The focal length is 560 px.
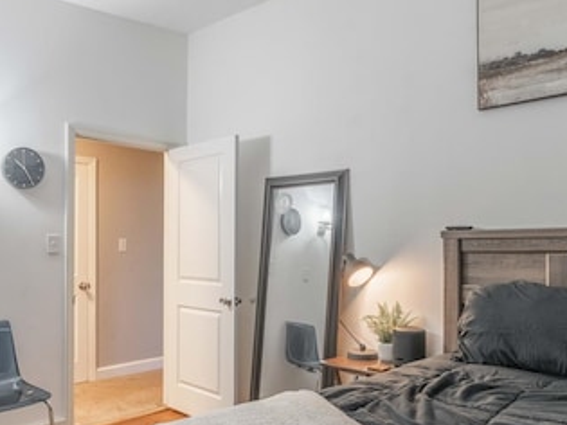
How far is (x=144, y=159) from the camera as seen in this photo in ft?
18.0

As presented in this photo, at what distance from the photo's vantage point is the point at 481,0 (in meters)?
2.75

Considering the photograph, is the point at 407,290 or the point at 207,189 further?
the point at 207,189

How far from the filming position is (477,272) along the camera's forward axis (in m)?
2.61

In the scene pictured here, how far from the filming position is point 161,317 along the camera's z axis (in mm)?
5621

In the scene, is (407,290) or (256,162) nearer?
(407,290)

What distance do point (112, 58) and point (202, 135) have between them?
2.63ft

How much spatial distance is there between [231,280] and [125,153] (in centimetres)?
227

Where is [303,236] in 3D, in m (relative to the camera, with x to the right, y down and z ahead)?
(0.12, 0.16, 3.48)

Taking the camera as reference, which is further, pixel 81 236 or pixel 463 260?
pixel 81 236

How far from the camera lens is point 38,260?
137 inches

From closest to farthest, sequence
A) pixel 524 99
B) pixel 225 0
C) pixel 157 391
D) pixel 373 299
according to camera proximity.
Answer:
pixel 524 99 → pixel 373 299 → pixel 225 0 → pixel 157 391

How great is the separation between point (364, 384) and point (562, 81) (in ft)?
5.23

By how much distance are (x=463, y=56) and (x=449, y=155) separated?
19.1 inches

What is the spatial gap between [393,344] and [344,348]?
1.81ft

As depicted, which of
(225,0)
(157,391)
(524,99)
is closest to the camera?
(524,99)

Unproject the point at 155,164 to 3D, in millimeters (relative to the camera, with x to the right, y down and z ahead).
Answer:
(-1263, -460, 5579)

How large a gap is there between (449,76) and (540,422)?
1.91 m

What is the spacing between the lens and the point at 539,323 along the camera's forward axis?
204 centimetres

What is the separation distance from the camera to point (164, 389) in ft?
13.4

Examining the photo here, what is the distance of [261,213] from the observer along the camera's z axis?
3826mm

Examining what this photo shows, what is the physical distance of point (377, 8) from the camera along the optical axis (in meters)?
3.20

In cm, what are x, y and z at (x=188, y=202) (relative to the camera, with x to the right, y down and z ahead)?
(-68, -6, 402)
